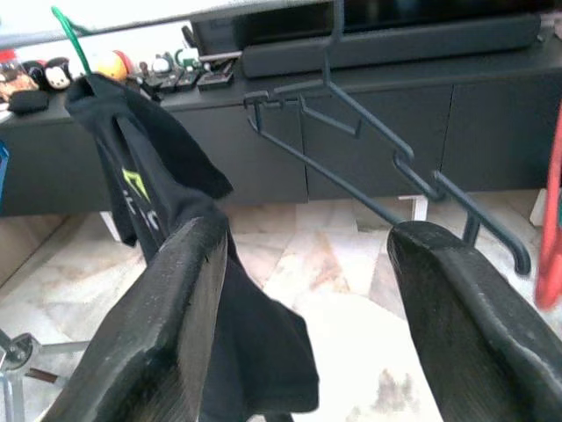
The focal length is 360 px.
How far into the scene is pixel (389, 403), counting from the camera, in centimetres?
It's 80.5 centimetres away.
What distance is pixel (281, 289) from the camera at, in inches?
Maybe 42.8 inches.
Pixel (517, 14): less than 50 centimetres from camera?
no
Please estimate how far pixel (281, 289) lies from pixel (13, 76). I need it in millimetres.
About 1125 millimetres.
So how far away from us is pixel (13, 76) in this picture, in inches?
Roughly 46.5 inches.
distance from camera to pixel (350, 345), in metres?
About 0.922 metres from the camera.
